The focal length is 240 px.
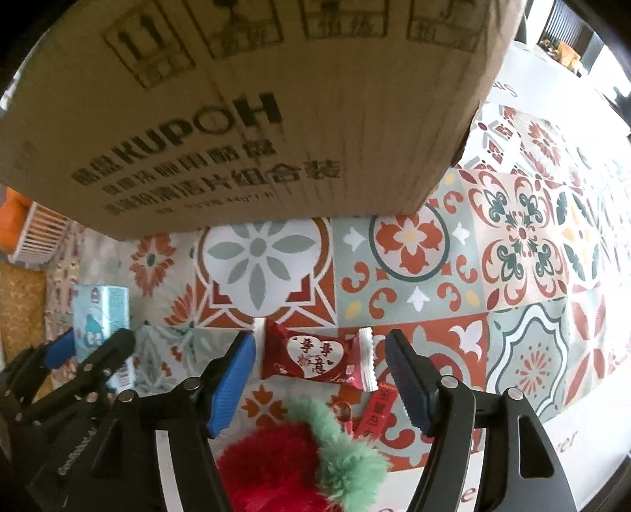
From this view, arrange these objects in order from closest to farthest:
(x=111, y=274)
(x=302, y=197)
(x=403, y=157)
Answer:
(x=403, y=157)
(x=302, y=197)
(x=111, y=274)

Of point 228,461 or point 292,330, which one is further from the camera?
point 292,330

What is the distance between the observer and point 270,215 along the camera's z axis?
13.3 cm

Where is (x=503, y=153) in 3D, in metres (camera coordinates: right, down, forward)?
(0.151, -0.096, 0.139)

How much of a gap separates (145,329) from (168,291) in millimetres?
39

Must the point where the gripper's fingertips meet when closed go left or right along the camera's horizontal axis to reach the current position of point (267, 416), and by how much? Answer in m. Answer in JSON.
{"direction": "left", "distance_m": 0.033}

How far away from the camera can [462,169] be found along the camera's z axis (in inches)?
5.52

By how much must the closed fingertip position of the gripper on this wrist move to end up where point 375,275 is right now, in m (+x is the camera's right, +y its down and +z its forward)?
(0.031, -0.034, 0.005)

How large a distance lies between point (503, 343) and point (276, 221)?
16.5 centimetres

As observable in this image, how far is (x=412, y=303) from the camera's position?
0.423 feet

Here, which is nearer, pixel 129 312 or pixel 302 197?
pixel 302 197

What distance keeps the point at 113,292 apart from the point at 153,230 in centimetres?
5.3

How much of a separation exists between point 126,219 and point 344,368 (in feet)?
0.518

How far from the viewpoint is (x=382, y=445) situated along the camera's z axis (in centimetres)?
11.5

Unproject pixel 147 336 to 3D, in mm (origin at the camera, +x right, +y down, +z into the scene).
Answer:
(-129, 49, 144)

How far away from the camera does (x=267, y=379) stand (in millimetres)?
130

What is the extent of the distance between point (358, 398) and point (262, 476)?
69mm

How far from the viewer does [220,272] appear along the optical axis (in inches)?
5.72

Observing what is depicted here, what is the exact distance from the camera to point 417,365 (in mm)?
80

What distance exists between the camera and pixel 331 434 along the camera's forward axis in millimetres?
99

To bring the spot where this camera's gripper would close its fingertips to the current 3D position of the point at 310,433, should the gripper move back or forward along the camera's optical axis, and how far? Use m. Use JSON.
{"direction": "back", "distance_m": 0.027}

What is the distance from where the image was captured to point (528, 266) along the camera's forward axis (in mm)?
122

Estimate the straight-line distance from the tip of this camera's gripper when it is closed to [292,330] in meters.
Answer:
0.017

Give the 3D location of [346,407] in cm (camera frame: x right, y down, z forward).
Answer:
(1.6, 7.8, 12.2)

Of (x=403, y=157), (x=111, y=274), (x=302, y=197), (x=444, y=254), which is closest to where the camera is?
(x=403, y=157)

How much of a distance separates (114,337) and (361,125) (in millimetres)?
166

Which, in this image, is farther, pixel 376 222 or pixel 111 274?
pixel 111 274
